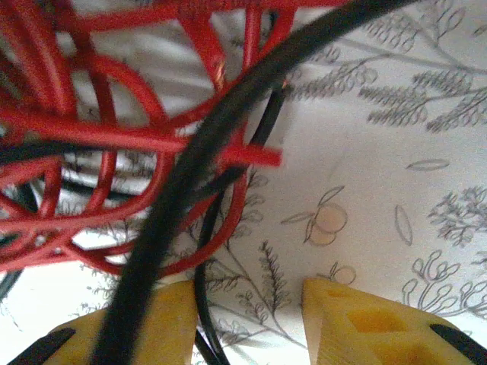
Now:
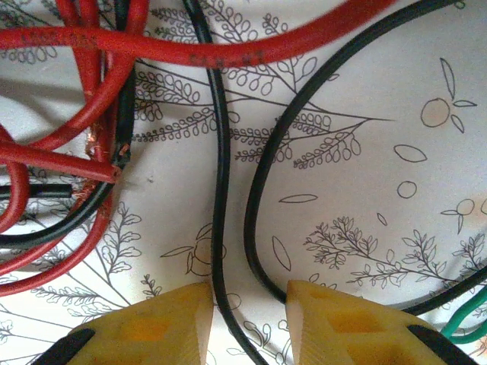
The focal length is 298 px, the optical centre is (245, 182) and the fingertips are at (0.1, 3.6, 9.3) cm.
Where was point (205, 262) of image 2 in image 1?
[325, 230]
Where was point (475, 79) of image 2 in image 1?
out of view
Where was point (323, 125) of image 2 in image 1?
[463, 83]
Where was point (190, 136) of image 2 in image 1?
[326, 95]
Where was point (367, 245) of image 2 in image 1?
out of view
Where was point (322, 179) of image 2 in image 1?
[456, 144]
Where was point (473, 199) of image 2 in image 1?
out of view
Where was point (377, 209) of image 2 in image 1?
out of view
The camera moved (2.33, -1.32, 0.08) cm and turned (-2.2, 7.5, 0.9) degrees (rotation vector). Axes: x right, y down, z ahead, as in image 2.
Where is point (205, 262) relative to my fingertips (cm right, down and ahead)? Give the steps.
Match in image 1: (325, 230)
Lens distortion: small
With the camera's turn undone = (325, 230) rotated by (2.2, -7.5, -0.9) degrees = (285, 216)
Parallax in x = 285 - 205 = 80 px
Pixels from centre = 285 - 245 = 40 px
Depth = (focal length · move right - pixels from centre · move ahead) / parallax = (298 · 2.33 - 40 · 0.08) / 80 = (694.34 - 3.2) / 80 = 691.14 / 80 = 8.6 cm
Right of the camera = (x - centre x) · depth / focal length = (205 - 245) · 8.6 / 298 = -1.2 cm
Down from the camera = (y - centre y) · depth / focal length = (262 - 182) · 8.6 / 298 = 2.3 cm
From the fingertips = (right, down, depth) - fingertips = (-1.2, 2.3, 8.6) - (0.1, 3.6, 9.3) = (-1.3, -1.3, -0.7) cm
Between the fingers? maybe
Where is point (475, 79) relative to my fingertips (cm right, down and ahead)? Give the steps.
Match in image 1: out of view, so can't triangulate
Depth by eye ≈ 7.8 cm
Right of the camera = (x - centre x) · depth / focal length = (475 - 245) · 7.8 / 298 = 6.0 cm
Down from the camera = (y - centre y) · depth / focal length = (79 - 182) · 7.8 / 298 = -2.7 cm
From the fingertips = (right, down, depth) - fingertips = (6.0, -2.7, 7.8) - (0.1, 3.6, 9.3) = (5.9, -6.3, -1.5) cm
Between the fingers? no
